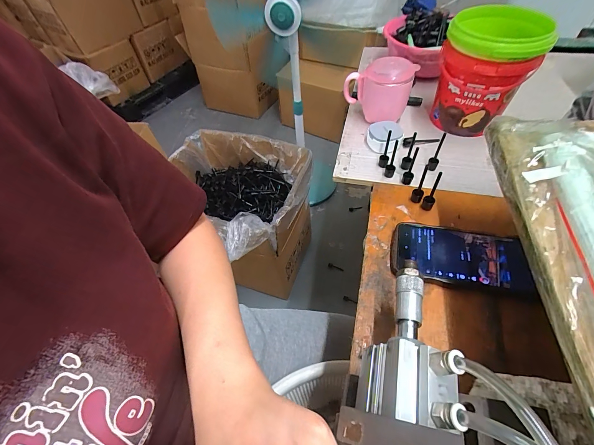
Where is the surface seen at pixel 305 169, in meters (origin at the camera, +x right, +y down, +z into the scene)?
(0.026, -0.161, 0.883)

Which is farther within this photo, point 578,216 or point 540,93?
point 540,93

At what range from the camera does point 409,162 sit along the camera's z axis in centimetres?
45.3

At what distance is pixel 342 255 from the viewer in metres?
1.186

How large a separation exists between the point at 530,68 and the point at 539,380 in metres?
0.401

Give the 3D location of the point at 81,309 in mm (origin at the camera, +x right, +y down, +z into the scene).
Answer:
(-120, 49, 163)

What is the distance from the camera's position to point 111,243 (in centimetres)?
17.8

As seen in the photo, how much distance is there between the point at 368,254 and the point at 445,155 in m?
0.227

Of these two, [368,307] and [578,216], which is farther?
[368,307]

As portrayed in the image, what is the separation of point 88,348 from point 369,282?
27.1 cm

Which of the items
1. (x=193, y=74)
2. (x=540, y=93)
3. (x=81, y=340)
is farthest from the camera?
(x=193, y=74)

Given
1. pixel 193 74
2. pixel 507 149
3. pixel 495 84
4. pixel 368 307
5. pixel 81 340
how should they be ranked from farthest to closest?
pixel 193 74, pixel 495 84, pixel 368 307, pixel 507 149, pixel 81 340

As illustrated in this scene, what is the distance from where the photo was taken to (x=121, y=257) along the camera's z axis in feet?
0.601

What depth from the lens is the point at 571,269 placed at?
0.189 m

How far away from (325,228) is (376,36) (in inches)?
28.11

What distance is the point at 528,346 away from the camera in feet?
0.936

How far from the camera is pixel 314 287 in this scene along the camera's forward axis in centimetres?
110.1

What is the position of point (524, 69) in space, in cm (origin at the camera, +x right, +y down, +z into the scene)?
(31.3, -21.0, 40.2)

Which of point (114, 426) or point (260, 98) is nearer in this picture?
point (114, 426)

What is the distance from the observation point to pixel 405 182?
0.437m

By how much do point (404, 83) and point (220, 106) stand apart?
5.724 ft

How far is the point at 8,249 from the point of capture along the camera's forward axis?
0.140 meters

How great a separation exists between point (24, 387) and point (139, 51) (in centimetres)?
233.4
